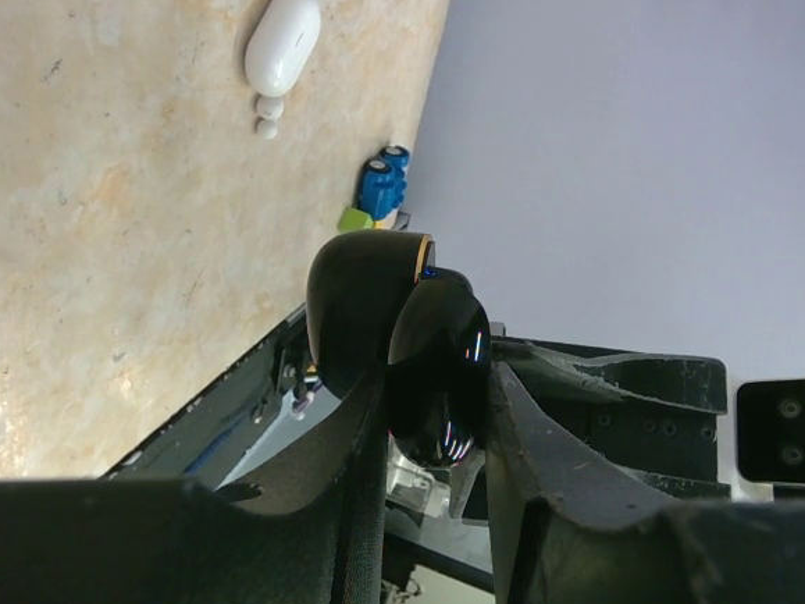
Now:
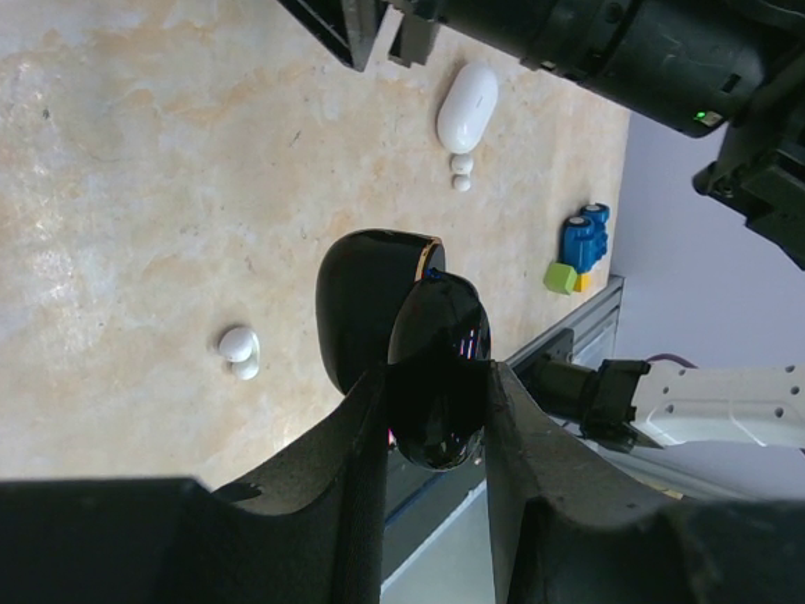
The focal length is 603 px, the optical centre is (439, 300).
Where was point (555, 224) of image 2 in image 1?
[355, 167]
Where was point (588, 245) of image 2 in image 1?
[387, 193]
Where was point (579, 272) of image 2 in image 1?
[374, 219]
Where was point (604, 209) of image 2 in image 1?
[404, 153]
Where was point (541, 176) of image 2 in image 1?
[348, 116]
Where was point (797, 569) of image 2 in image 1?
on the gripper
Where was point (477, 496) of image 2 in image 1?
[254, 452]
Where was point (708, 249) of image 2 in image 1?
[492, 200]
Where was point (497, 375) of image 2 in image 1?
on the gripper
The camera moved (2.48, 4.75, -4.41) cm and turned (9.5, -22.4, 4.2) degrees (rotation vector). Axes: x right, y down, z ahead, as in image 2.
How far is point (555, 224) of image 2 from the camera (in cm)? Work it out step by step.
In image 1: (355, 167)
Lens distortion: small
Without the rotation = (355, 167) rotated by (-9.5, 22.4, -4.2) degrees = (588, 266)
Shift in y = 266 − 224 = 42 px
Pixels from centre = 266 − 300 = -34 px
Depth = (focal length × move down − pixels from centre × move ahead) ÷ shift = (603 × 4.75 − (-34) × (-4.41)) ÷ 42 = (2864.25 − 149.94) ÷ 42 = 2714.31 ÷ 42 = 64.6 cm
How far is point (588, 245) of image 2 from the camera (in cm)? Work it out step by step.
In image 1: (387, 193)
Lens distortion: small
Without the rotation = (387, 193) rotated by (-9.5, 22.4, -4.2) degrees = (624, 288)
Shift in y = 288 − 245 = 43 px
Pixels from centre = 288 − 300 = -12 px
Depth = (focal length × move down − pixels from centre × move ahead) ÷ shift = (603 × 4.75 − (-12) × (-4.41)) ÷ 43 = (2864.25 − 52.92) ÷ 43 = 2811.33 ÷ 43 = 65.4 cm
